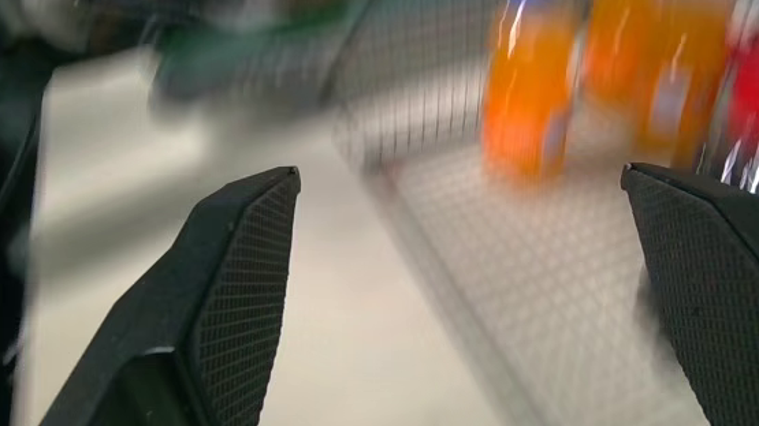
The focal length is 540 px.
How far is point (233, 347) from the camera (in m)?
0.07
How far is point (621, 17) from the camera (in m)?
0.41
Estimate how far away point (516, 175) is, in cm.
39.4
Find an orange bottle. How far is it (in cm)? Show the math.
Position in the image: (532, 74)
Endpoints: (490, 65), (575, 75)
Apparent size = √((575 - 490)² + (75 - 65)²) = 86 px
Physical size ≈ 5.9 cm
Depth = focal length · physical size / apparent size = 540 · 5.9 / 86 = 37.0 cm
